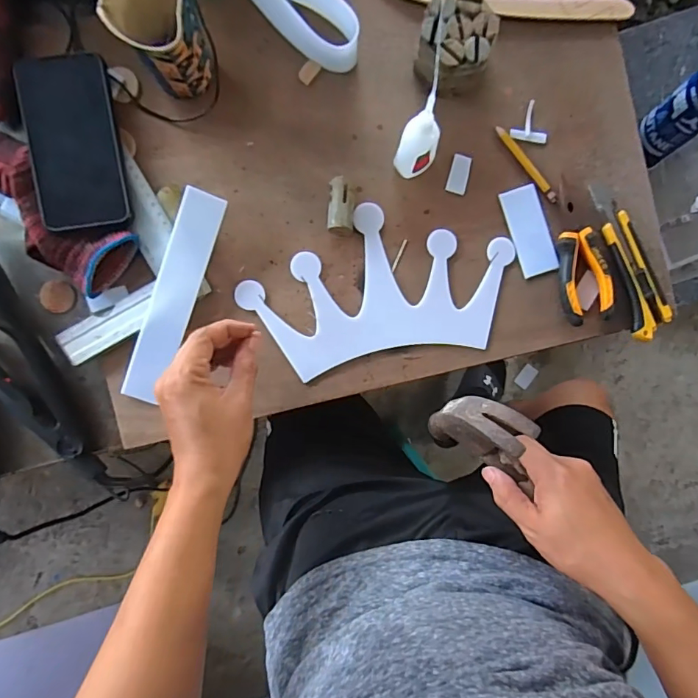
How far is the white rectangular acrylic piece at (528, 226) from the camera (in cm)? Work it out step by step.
Edges: (515, 188), (543, 274)
Physical size across the view ≈ 9.6 cm
Size in pixels = sqrt((543 - 515)^2 + (274 - 188)^2) = 90 px
Focal length ≈ 480 px
Depth = focal length * physical size / size in pixels = 480 * 9.6 / 90 = 51.2 cm
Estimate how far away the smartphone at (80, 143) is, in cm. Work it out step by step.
Edges: (56, 55), (89, 229)
Physical size across the view ≈ 16.6 cm
Size in pixels = sqrt((89 - 56)^2 + (229 - 55)^2) = 177 px
Depth = focal length * physical size / size in pixels = 480 * 16.6 / 177 = 45.0 cm
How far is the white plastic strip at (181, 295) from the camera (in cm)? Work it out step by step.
Edges: (207, 193), (139, 401)
Physical size across the view ≈ 21.3 cm
Size in pixels = sqrt((207 - 139)^2 + (401 - 193)^2) = 219 px
Depth = focal length * physical size / size in pixels = 480 * 21.3 / 219 = 46.7 cm
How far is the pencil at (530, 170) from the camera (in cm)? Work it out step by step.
Edges: (497, 126), (556, 202)
Physical size across the view ≈ 10.1 cm
Size in pixels = sqrt((556 - 497)^2 + (202 - 126)^2) = 96 px
Depth = focal length * physical size / size in pixels = 480 * 10.1 / 96 = 50.5 cm
